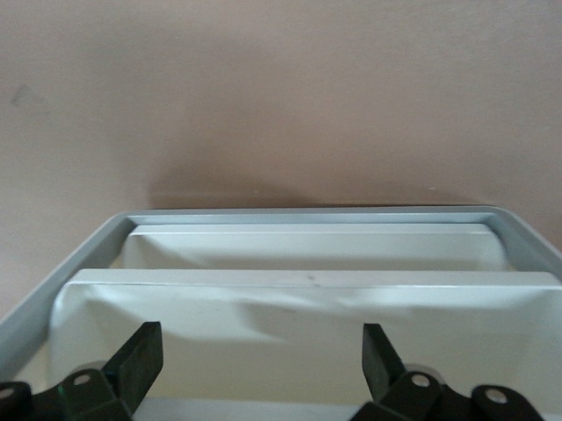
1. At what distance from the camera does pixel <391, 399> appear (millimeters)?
The camera is 95 millimeters from pixel <391, 399>.
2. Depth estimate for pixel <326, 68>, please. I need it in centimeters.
Roughly 20.6 centimeters.
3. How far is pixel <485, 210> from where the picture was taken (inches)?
9.1 inches or so.
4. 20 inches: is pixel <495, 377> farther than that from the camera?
no
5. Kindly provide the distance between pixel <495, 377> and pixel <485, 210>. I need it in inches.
Roughly 4.2 inches in a straight line.
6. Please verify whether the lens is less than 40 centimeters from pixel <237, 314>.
yes
